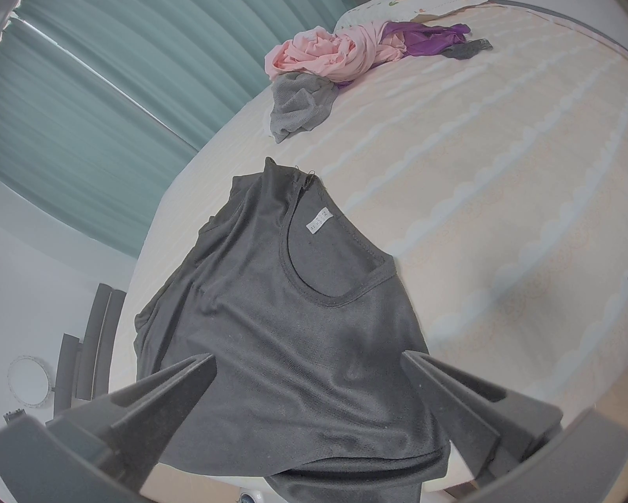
<question>which one is more distant the spot at pixel 311,206 or the spot at pixel 392,76
Answer in a sentence.</question>
<answer>The spot at pixel 392,76 sits farther back.</answer>
<question>What depth would a depth sensor at the camera report for the spot at pixel 246,353? Tell me briefly.</question>
<answer>Depth: 7.8in.</answer>
<question>What depth does the camera see the spot at pixel 454,293 at? Tell me briefly.</question>
<answer>Approximately 5.1in.</answer>
<question>Determine whether the spot at pixel 195,138 or the spot at pixel 337,321 is closer to the camera. Answer in a sentence.</question>
<answer>The closer one is the spot at pixel 337,321.</answer>
